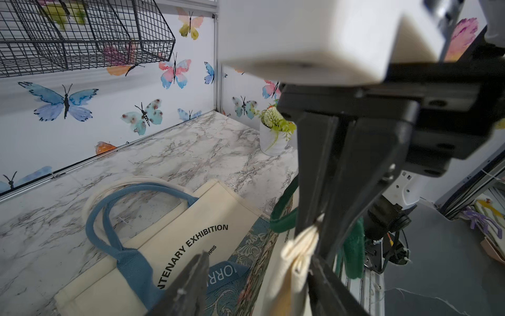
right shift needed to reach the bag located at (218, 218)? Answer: No.
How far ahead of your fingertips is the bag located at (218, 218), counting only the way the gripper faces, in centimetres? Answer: About 27 centimetres along the axis.
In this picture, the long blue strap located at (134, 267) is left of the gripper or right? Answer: It's left for the long blue strap located at (134, 267).
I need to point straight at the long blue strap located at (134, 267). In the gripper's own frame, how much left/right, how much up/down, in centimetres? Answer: The sideways and vertical offset from the gripper's axis to the long blue strap located at (134, 267) is 22 centimetres left and 22 centimetres down.
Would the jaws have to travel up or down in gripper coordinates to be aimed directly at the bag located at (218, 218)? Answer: For pointing at the bag located at (218, 218), the required vertical shift in the gripper's own frame is down.
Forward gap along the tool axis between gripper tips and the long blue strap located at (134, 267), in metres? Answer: The long blue strap located at (134, 267) is 0.14 metres ahead.
